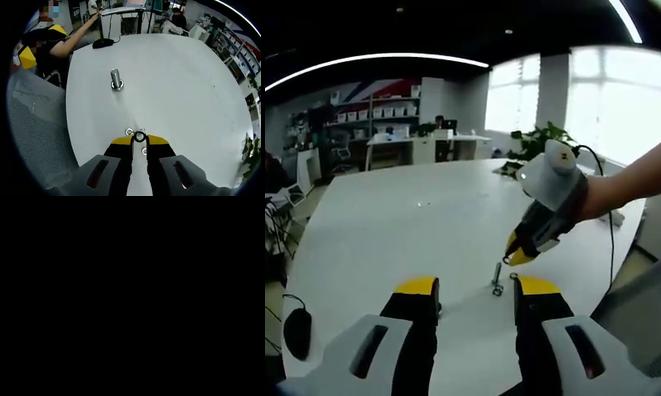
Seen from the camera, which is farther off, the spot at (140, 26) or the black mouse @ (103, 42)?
the spot at (140, 26)

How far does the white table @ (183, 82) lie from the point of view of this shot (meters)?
0.275 metres

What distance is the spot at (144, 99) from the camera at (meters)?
0.234 metres

